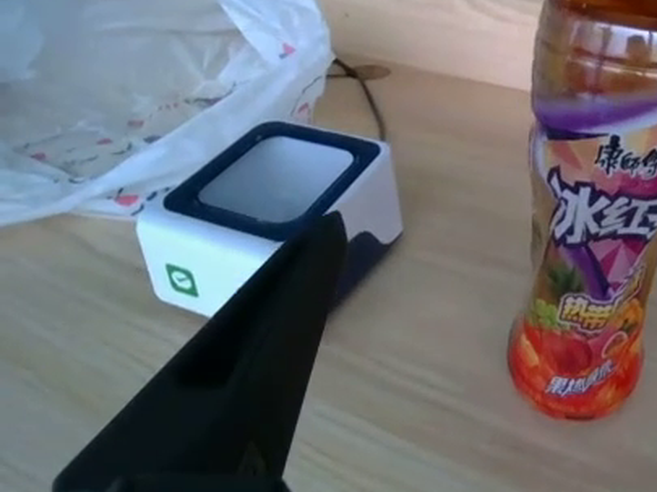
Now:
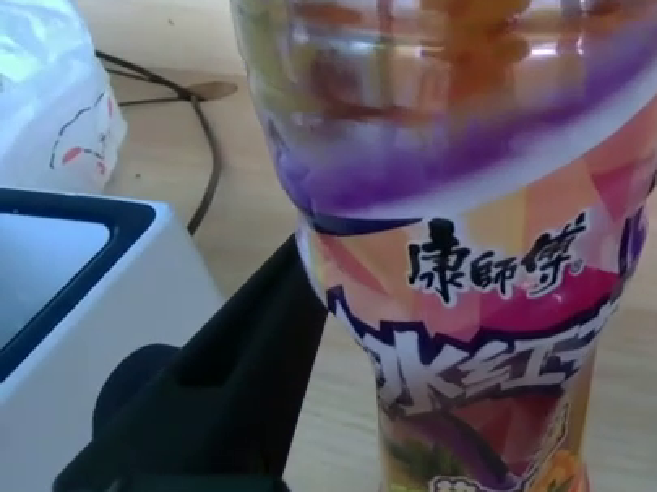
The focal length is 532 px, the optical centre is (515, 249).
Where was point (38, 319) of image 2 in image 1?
[322, 199]
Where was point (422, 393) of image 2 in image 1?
[580, 227]
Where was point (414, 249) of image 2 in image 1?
[601, 147]
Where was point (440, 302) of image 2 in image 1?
[604, 174]
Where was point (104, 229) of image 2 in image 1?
[350, 155]
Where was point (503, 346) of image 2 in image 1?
[626, 201]
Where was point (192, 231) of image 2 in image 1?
hidden
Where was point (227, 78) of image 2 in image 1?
[381, 63]
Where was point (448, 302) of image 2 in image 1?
[608, 175]
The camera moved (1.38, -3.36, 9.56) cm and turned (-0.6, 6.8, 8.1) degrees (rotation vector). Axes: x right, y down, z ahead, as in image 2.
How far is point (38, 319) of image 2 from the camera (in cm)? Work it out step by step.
Same point in image 1: (322, 199)
Lens distortion: small
Without the rotation = (322, 199) rotated by (0.6, -6.8, -8.1) degrees = (241, 224)
Shift in x = 241 − 38 = 203 px
Pixels from centre = 241 − 515 = -274 px
Depth = (focal length × move right − pixels from centre × move ahead) / shift = (532 × 1.38 − (-274) × 9.56) / 203 = (734.16 − (-2619.44)) / 203 = 3353.6 / 203 = 16.5 cm
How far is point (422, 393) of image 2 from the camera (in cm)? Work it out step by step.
Same point in image 1: (580, 227)
Lens distortion: small
Without the rotation = (580, 227) rotated by (0.6, -6.8, -8.1) degrees = (513, 217)
Shift in y = 217 − 393 = -176 px
Pixels from centre = 217 − 249 = -32 px
Depth = (focal length × move down − pixels from centre × move ahead) / shift = (532 × (-3.36) − (-32) × 9.56) / (-176) = (-1787.52 − (-305.92)) / (-176) = -1481.6 / (-176) = 8.4 cm
